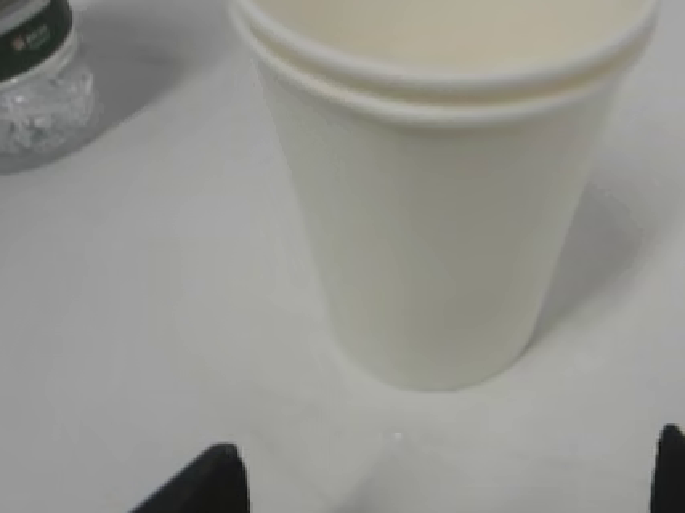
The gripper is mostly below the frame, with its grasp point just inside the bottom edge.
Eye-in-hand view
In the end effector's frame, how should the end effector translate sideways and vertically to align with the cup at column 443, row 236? 1 mm left and 28 mm up
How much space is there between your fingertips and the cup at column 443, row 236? 48 mm
